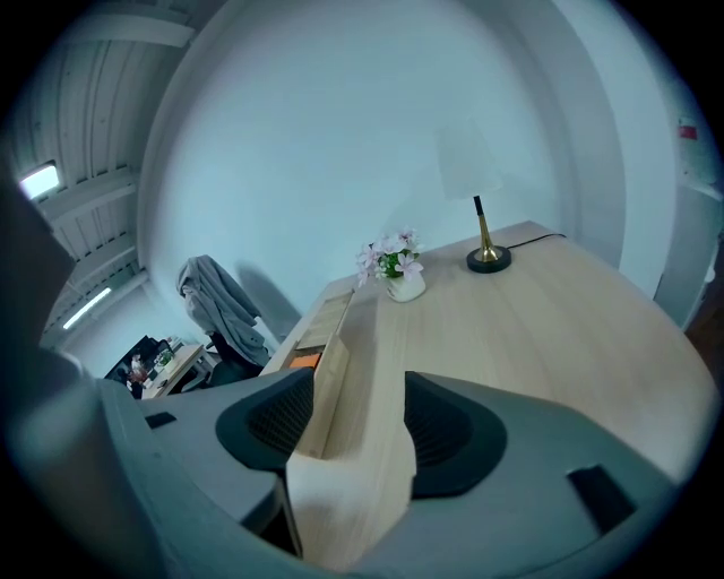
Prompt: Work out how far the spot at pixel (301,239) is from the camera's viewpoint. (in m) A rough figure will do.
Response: Approximately 0.85m.

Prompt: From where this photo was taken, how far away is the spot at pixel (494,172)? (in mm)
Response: Roughly 280mm.

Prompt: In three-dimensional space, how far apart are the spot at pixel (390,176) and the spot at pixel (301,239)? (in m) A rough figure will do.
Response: About 0.53m, straight-line.

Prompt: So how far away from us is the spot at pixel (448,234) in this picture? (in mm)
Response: 650mm from the camera.

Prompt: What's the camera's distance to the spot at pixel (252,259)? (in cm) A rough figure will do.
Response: The spot at pixel (252,259) sits about 101cm away.

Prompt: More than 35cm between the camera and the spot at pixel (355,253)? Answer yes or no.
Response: Yes.

